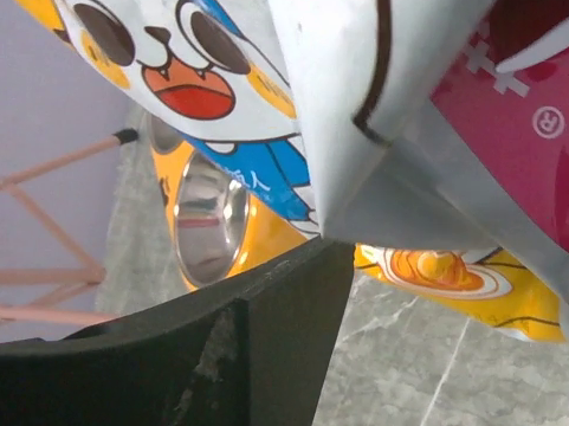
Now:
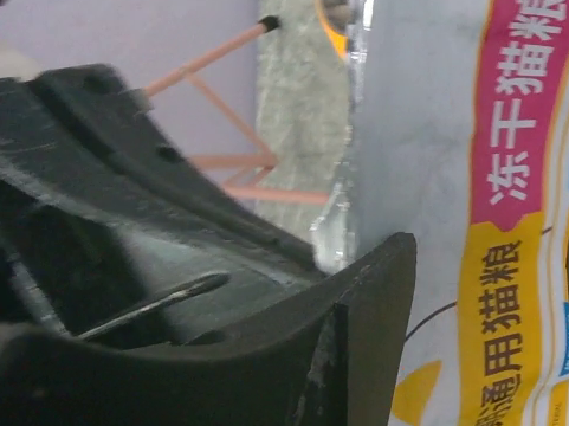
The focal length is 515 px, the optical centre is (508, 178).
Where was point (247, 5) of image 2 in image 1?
[117, 117]
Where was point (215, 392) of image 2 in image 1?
on the gripper
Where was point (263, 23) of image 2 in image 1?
[117, 136]
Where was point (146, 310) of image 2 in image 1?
out of view
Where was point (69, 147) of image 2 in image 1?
out of view
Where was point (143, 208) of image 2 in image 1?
out of view
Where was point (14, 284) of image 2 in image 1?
out of view
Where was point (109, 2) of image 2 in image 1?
out of view
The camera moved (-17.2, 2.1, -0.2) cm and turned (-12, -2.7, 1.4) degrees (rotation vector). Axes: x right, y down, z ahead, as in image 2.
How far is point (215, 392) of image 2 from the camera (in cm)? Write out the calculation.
Same point in image 1: it moves with the camera, so can't triangulate
Estimated depth: about 4.9 cm
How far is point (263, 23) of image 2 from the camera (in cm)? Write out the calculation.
Same point in image 1: (117, 136)
Lens distortion: small
With the camera's turn undone = (117, 136) rotated by (12, 2.7, -1.4) degrees = (138, 37)
Parallax in x = 138 - 263 = -125 px
Pixels from centre = 138 - 508 = -370 px
Depth = (focal length * move right - pixels from centre * move ahead) / parallax = (515 * (-17.2) - (-370) * (-0.2)) / (-125) = (-8858 - 74) / (-125) = -8932 / (-125) = 71.5 cm
